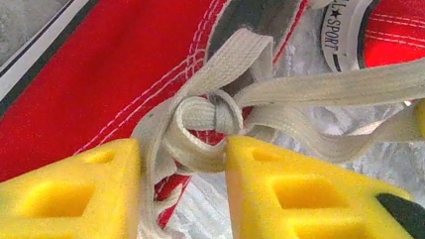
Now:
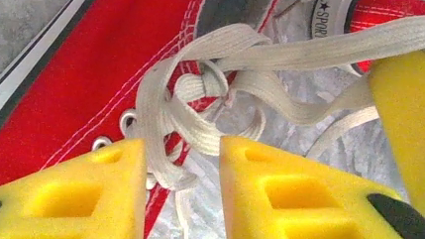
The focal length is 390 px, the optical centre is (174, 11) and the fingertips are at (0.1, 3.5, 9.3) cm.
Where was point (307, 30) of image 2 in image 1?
[316, 39]
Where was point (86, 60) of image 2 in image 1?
[78, 81]
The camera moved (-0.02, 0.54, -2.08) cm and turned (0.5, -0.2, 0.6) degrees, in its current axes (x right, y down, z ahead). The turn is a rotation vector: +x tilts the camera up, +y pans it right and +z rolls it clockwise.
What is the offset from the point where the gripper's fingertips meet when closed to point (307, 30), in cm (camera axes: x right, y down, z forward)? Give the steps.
In image 1: (316, 39)
Lens distortion: small
Corrected for the turn = (316, 39) rotated by (-0.5, 0.2, -0.6) degrees = (318, 41)
Parallax in x = 318 − 307 = 11 px
Pixels from centre = 318 − 174 = 144 px
Depth = (focal length × move right − pixels from centre × move ahead) / parallax = (390 × (-0.02) − 144 × (-2.08)) / 11 = (-7.8 − (-299.52)) / 11 = 291.72 / 11 = 26.5 cm
Right of the camera = (x − centre x) × depth / focal length = (307 − 174) × 26.5 / 390 = 9.0 cm
Down from the camera = (y − centre y) × depth / focal length = (30 − 11) × 26.5 / 390 = 1.3 cm
From the fingertips = (right, down, depth) − fingertips = (9.0, 1.3, 26.5) − (0.1, 3.5, 9.3) = (8.9, -2.2, 17.2) cm
Between the fingers? no
